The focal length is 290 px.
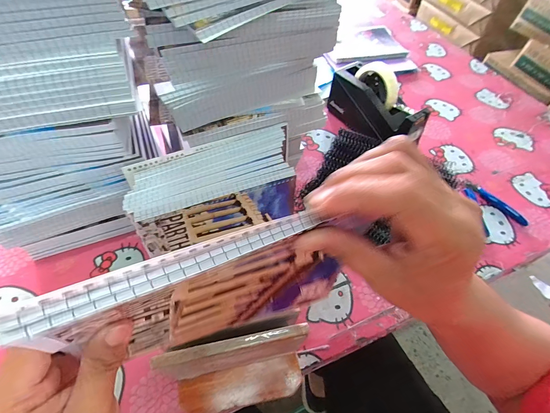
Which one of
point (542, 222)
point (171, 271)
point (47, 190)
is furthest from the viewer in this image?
point (542, 222)

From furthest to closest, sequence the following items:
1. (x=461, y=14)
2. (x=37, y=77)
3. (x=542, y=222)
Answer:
(x=461, y=14) → (x=542, y=222) → (x=37, y=77)

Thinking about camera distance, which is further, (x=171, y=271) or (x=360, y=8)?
(x=360, y=8)

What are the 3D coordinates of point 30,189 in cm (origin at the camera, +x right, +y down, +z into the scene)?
(-27.7, -2.0, 32.6)

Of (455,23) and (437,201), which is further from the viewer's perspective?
(455,23)

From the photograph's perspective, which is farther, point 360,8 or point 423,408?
point 360,8

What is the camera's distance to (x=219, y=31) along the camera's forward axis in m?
0.262

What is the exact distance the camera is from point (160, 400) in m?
0.342

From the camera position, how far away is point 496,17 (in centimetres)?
151.6

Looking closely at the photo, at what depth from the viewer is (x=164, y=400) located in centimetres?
34.2

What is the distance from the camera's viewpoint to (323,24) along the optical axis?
0.310 m

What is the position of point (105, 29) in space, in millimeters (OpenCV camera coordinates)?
(-140, -146, 238)

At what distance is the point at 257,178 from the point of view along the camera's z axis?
0.363 m

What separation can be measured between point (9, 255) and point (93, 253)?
120mm

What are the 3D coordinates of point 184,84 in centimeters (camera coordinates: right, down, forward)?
(-9.6, -13.0, 30.4)

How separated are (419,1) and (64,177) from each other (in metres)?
2.500

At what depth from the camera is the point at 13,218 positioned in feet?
1.074

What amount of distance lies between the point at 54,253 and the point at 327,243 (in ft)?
1.528

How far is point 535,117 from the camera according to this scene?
0.656 metres

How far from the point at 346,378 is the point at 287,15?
521 millimetres

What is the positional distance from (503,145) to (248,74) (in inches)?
23.21

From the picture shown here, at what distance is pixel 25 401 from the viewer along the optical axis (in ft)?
0.444

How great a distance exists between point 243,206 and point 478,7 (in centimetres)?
202.8
